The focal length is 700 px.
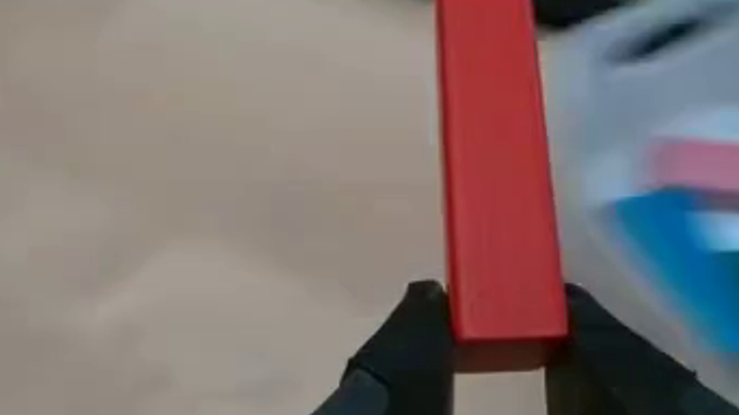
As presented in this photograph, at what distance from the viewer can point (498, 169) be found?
0.096 meters

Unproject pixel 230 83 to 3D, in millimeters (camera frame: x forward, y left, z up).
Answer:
(311, 59, 54)

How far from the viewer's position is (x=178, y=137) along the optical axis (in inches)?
11.68

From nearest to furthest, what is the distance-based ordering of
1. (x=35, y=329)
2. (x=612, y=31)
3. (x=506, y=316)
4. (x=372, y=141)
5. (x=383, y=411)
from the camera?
(x=383, y=411) < (x=506, y=316) < (x=612, y=31) < (x=35, y=329) < (x=372, y=141)

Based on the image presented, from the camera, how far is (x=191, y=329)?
25.3 cm

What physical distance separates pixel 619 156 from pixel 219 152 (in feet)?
0.539

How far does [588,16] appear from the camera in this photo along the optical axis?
1.031 feet

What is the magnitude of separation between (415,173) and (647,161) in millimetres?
93

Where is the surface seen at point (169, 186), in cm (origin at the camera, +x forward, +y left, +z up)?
(28.4, 7.7, 0.8)

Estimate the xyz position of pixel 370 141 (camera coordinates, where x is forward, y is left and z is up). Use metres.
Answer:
(0.292, -0.001, 0.027)

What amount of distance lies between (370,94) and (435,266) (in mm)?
87

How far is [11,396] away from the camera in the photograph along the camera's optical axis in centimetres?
24.3

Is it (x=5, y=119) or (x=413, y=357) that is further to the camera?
(x=5, y=119)

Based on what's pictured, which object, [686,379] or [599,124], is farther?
[599,124]

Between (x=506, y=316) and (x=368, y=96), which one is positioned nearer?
(x=506, y=316)

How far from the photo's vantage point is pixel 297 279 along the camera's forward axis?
26.1cm

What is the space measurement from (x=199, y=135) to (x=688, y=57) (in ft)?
0.652

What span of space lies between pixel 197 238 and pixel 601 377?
217 mm

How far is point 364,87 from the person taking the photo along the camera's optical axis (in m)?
0.307

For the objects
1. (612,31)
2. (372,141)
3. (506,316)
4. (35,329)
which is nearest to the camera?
(506,316)

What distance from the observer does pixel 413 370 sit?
7.4 centimetres

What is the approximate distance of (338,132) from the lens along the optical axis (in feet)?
0.968

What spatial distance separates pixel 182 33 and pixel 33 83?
0.065 meters
